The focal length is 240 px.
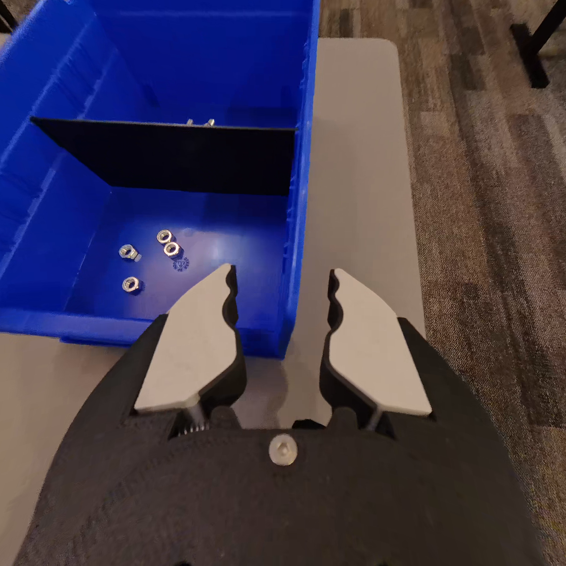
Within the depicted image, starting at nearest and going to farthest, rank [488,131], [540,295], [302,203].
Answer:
[302,203], [540,295], [488,131]

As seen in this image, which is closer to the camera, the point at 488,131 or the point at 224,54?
the point at 224,54

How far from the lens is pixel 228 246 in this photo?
0.220 m

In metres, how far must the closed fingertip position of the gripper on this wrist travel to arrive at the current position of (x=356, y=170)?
0.167

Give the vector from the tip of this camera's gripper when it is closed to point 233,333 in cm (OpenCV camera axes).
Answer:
(-1.8, 2.5, -6.2)

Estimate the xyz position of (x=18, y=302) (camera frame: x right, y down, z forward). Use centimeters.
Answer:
(-19.2, 1.4, 17.3)

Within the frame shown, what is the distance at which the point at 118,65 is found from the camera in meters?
0.245

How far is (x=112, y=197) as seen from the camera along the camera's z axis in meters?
0.242

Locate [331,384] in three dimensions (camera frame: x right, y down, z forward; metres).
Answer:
(0.015, 0.031, 0.073)

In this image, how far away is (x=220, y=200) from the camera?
23.7 centimetres

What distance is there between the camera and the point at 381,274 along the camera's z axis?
20.8cm

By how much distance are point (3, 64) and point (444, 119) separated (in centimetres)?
171.5

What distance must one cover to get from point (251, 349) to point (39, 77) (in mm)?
260

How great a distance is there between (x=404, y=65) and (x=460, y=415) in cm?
205.6

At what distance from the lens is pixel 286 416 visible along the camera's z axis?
0.571 feet

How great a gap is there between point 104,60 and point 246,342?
0.308 metres

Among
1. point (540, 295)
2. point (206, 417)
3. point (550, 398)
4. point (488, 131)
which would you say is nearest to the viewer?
point (206, 417)

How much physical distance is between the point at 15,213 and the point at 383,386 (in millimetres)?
255

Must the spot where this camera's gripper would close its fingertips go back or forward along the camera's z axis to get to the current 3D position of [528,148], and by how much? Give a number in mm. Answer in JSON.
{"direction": "forward", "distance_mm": 1055}

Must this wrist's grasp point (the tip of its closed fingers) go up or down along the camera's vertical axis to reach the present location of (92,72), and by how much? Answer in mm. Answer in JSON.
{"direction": "up", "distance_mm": 187}

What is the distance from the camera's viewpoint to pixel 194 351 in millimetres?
77

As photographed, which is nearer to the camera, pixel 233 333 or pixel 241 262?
pixel 233 333

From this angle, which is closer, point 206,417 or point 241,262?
point 206,417

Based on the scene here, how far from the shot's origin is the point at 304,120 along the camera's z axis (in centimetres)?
13.1

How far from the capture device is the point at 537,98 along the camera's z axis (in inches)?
51.70

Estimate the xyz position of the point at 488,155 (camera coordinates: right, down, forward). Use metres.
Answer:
(1.032, -0.641, 1.194)

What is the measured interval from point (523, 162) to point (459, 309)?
0.881 meters
